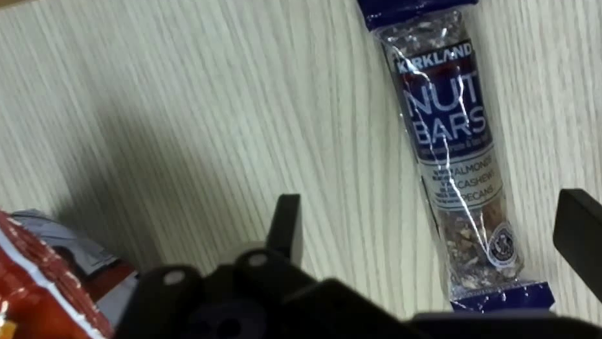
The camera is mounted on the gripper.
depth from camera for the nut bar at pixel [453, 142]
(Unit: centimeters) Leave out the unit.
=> 19.0
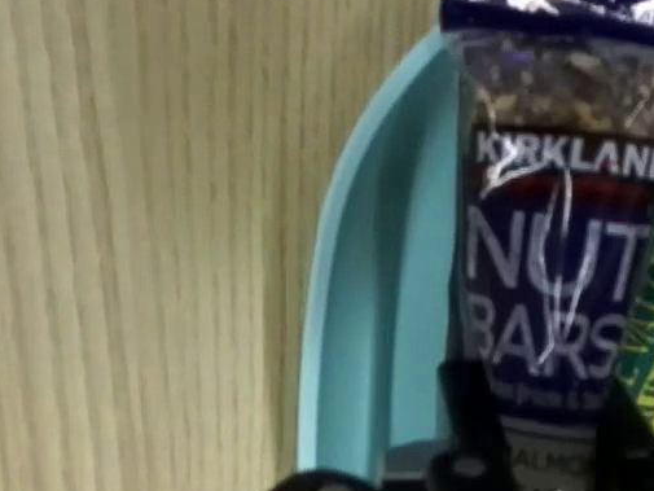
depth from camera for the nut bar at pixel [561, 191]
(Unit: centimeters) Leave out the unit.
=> 14.2
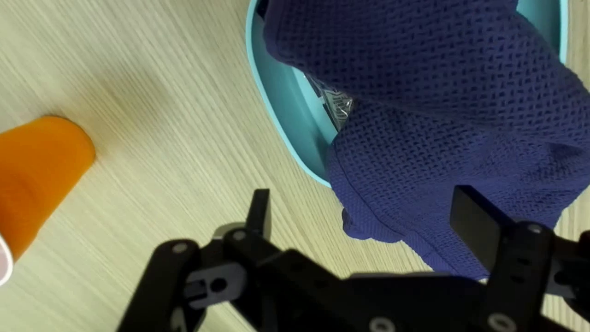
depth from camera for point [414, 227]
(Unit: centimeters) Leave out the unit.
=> 28.4
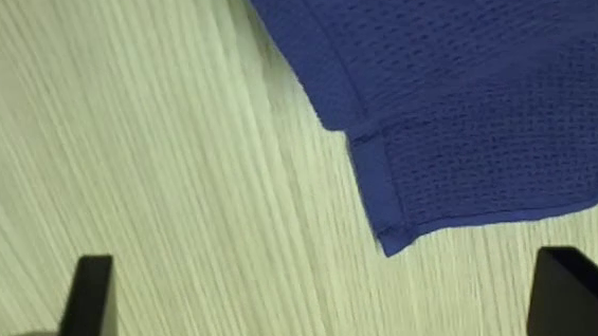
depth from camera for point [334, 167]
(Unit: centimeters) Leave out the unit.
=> 37.8
